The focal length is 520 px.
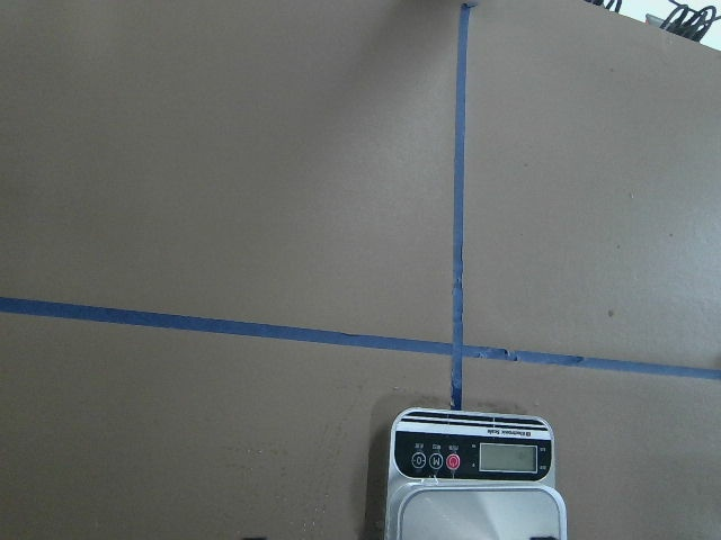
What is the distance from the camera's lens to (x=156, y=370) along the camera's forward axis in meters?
0.368

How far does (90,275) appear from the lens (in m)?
0.366

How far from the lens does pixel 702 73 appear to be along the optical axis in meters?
0.624

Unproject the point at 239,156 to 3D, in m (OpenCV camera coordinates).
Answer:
(-0.097, -0.093, 0.417)

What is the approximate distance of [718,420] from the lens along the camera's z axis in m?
0.530

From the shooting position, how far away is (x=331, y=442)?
399mm

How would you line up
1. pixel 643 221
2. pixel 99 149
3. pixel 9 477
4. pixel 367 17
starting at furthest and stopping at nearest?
pixel 643 221, pixel 367 17, pixel 99 149, pixel 9 477

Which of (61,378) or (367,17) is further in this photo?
(367,17)

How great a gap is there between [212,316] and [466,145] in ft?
0.914

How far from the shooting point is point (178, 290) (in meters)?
0.383

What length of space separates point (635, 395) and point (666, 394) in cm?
3.9

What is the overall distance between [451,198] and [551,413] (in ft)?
0.697

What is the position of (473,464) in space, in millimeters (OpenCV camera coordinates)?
(89, 151, 413)

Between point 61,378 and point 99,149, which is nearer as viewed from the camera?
point 61,378

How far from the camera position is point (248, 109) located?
427 millimetres

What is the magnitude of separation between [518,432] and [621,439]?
0.127 meters

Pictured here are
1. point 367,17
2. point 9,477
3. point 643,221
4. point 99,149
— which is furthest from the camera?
point 643,221

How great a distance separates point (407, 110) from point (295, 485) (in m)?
0.330

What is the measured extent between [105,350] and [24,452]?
78 mm

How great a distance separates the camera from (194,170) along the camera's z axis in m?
0.404

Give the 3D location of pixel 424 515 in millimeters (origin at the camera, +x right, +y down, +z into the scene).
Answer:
(46, 176, 378)

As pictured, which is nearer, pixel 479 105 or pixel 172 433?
pixel 172 433

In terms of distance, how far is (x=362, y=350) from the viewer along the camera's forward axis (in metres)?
0.421
